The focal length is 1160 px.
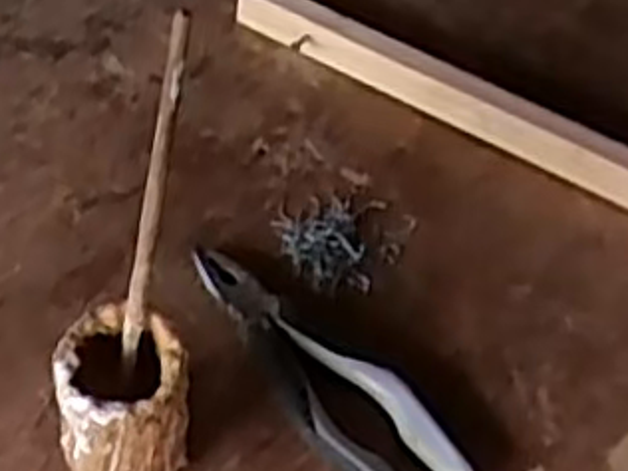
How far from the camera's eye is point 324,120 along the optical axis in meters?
0.76

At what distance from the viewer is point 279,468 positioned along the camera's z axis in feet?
2.04

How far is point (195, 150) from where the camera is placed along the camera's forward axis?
2.385 ft

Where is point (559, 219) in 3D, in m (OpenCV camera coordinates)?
(0.148, -0.010, 0.739)

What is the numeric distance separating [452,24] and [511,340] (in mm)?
236

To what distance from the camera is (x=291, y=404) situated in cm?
63.1

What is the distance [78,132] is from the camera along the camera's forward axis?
0.73 m

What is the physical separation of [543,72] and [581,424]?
243 mm

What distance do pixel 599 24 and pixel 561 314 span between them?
21.8cm

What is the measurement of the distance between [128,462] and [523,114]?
328mm

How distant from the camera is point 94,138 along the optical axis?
72.8 centimetres

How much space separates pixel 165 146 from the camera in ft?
1.67

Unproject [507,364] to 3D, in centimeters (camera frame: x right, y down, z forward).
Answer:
(10.6, 7.2, 67.1)

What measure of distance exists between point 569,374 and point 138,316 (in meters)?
0.26

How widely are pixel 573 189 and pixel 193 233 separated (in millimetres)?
235

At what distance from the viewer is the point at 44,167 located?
2.324 ft

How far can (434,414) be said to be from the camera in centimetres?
64.2

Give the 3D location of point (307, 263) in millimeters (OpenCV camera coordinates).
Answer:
(-5, 16, 698)
